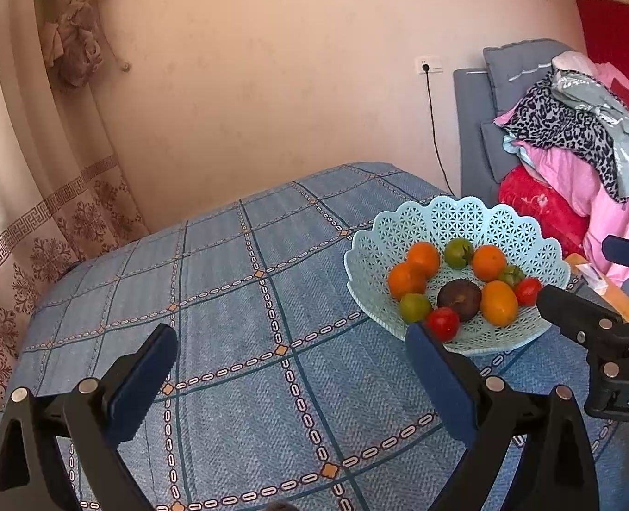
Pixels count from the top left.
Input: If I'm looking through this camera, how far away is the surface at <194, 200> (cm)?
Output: 114.6 cm.
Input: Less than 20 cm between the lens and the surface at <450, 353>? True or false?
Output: True.
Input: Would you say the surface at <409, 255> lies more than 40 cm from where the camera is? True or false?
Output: False.
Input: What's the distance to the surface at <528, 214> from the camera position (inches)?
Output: 41.7 in.
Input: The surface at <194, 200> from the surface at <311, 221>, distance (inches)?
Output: 35.3 in.
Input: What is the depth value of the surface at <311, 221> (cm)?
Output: 43.5 cm.
